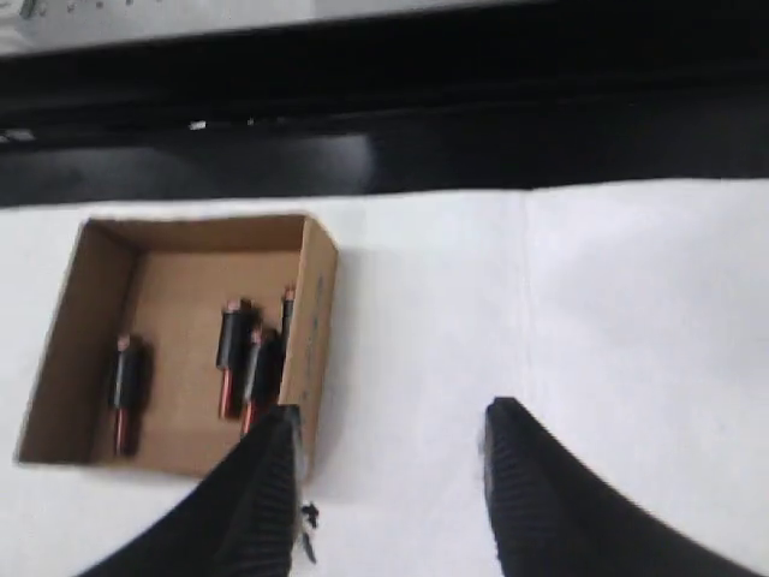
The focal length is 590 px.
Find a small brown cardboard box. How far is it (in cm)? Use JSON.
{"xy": [156, 281], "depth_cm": 39.9}
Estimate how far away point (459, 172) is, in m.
0.38
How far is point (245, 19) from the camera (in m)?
0.39
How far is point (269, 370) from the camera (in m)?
0.35
